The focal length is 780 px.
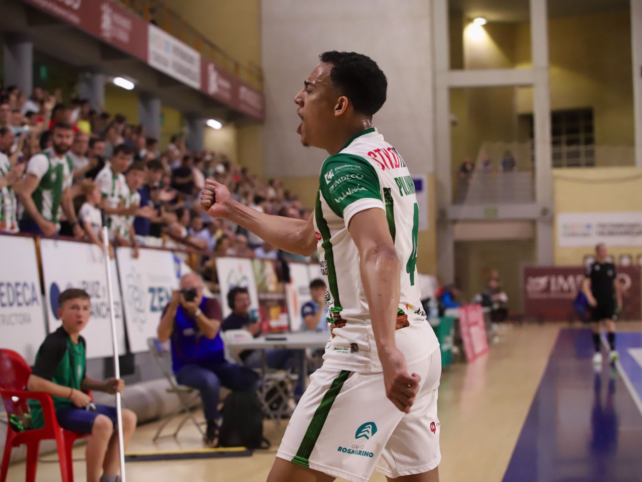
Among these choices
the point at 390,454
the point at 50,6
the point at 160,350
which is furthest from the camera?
the point at 50,6

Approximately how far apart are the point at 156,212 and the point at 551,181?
828 inches

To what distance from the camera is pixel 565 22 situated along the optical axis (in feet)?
112

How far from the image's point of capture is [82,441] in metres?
7.56

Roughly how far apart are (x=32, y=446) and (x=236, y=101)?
20395mm

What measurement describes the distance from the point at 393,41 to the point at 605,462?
23006mm

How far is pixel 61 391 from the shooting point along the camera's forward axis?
5.14 meters

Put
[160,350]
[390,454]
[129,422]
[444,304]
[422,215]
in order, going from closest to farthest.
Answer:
1. [390,454]
2. [129,422]
3. [160,350]
4. [444,304]
5. [422,215]

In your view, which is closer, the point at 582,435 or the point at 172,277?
the point at 582,435

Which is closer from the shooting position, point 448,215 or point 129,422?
point 129,422

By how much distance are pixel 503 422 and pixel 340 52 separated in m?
6.57

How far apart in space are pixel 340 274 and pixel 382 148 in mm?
414

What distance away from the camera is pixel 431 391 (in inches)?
97.3

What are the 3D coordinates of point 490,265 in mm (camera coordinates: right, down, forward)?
(7045, 1013, 32205)

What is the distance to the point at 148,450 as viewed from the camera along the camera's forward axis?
712 cm

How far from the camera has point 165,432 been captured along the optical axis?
26.5 ft

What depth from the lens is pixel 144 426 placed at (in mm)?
8536

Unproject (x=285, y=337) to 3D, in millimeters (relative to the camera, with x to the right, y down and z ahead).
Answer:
(-362, 1000, 8034)

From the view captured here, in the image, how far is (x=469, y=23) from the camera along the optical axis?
3302 centimetres

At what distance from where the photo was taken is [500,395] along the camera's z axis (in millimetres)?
10235

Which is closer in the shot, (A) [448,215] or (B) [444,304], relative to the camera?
(B) [444,304]

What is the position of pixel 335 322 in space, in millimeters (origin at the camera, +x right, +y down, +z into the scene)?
(46, 254, 2412)

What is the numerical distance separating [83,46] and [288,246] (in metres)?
16.8
